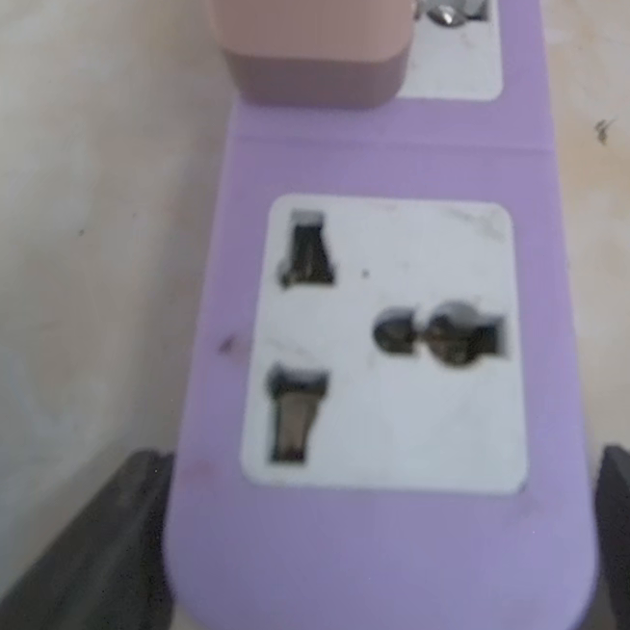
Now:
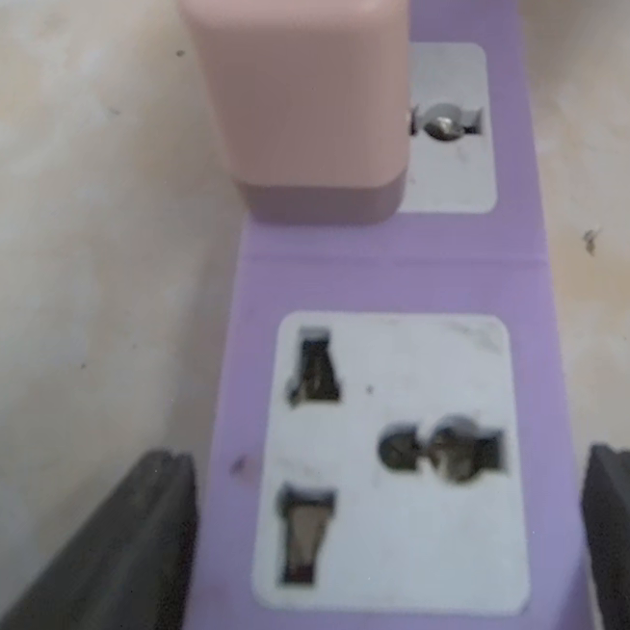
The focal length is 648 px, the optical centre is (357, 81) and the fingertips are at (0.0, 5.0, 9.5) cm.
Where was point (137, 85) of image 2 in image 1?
out of view
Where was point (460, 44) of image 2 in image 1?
out of view
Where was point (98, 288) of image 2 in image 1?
[97, 156]
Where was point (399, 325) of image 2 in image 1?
[396, 210]
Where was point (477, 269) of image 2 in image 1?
[480, 156]
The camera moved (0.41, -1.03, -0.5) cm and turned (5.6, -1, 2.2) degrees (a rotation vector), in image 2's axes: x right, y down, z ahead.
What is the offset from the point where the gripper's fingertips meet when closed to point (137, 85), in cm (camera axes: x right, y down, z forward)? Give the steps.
Match in image 1: out of view, so can't triangulate
Depth ≈ 14.8 cm
Right of the camera = (x − centre x) × depth / focal length = (137 − 357) × 14.8 / 648 = -5.0 cm
Down from the camera = (y − centre y) × depth / focal length = (85 − 81) × 14.8 / 648 = 0.1 cm
From the fingertips = (right, down, depth) − fingertips = (-5.0, 0.1, 14.8) − (0.0, 5.0, 9.5) = (-5.0, -4.9, 5.3) cm
Is that point where the fingertips would close? no
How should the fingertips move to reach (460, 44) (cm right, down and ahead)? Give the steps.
Match in image 1: out of view, so can't triangulate
Depth ≈ 11.3 cm
Right of the camera = (x − centre x) × depth / focal length = (460 − 357) × 11.3 / 648 = 1.8 cm
Down from the camera = (y − centre y) × depth / focal length = (44 − 81) × 11.3 / 648 = -0.6 cm
From the fingertips = (right, down, depth) − fingertips = (1.8, -0.6, 11.3) − (0.0, 5.0, 9.5) = (1.8, -5.6, 1.8) cm
Is that point where the fingertips would close? no
